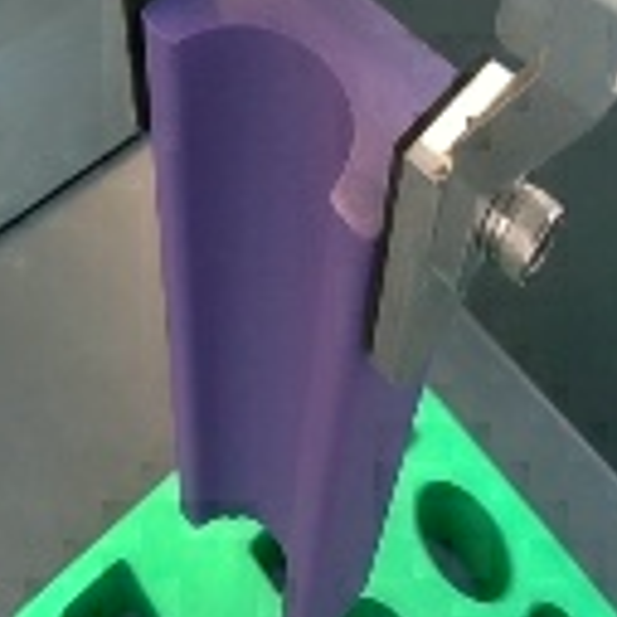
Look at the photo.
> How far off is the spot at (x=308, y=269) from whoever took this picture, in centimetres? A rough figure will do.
Depth: 17 cm.
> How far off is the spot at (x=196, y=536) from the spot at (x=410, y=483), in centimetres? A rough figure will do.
Best guess: 11 cm.
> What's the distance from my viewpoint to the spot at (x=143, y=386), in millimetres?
Close to 466 mm.
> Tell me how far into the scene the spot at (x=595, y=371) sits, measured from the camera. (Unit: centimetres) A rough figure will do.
Depth: 46 cm.
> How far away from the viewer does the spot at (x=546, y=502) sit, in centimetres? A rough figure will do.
I'd say 45 cm.
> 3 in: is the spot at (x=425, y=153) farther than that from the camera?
Yes
